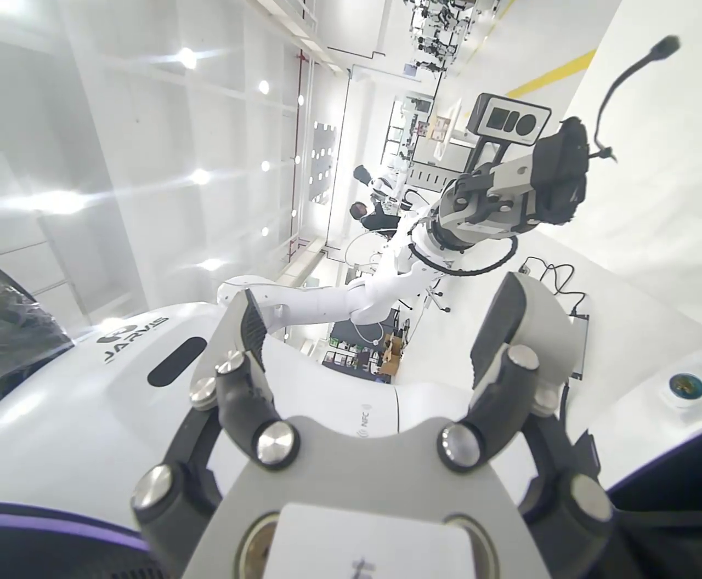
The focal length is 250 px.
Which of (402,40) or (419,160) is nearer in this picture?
(419,160)

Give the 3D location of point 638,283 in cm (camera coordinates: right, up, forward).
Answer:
(33.4, -1.5, 30.6)

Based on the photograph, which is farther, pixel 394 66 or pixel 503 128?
pixel 394 66

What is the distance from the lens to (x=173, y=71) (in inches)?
156.79

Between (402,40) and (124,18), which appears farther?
(402,40)

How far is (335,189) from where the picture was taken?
7.349m

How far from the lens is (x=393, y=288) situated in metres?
0.427

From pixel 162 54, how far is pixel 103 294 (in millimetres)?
3853

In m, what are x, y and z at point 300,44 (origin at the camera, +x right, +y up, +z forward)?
(-1.768, 5.606, 6.059)

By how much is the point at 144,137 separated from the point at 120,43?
117.8cm

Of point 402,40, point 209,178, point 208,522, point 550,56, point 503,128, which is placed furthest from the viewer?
point 402,40

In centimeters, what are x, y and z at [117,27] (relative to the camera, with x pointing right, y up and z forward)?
(-346.9, 331.5, 327.4)

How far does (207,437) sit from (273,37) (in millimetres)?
8023

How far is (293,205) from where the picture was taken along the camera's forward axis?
7.527 metres

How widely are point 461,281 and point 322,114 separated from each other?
657.0 cm

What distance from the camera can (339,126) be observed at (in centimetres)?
683.1

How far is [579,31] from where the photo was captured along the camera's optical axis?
1.717 meters

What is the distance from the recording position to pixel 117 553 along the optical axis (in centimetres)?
19.0

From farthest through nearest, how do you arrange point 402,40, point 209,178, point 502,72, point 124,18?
point 402,40, point 209,178, point 124,18, point 502,72

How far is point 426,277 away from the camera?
376mm

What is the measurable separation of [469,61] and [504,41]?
172.0 cm

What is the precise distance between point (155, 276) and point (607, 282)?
593.5cm

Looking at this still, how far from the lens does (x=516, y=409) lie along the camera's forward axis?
0.213 ft
